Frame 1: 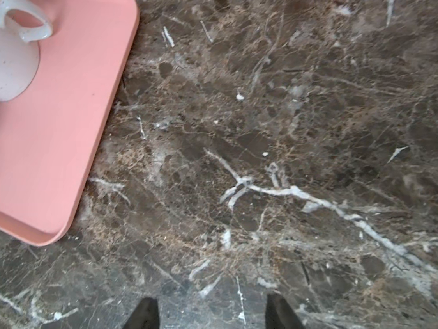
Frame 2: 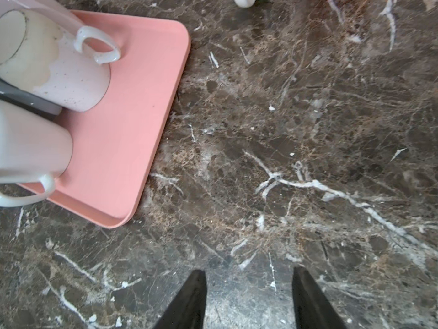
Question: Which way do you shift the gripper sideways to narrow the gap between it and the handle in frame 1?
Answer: left

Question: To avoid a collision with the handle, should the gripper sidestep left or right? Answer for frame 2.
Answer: right

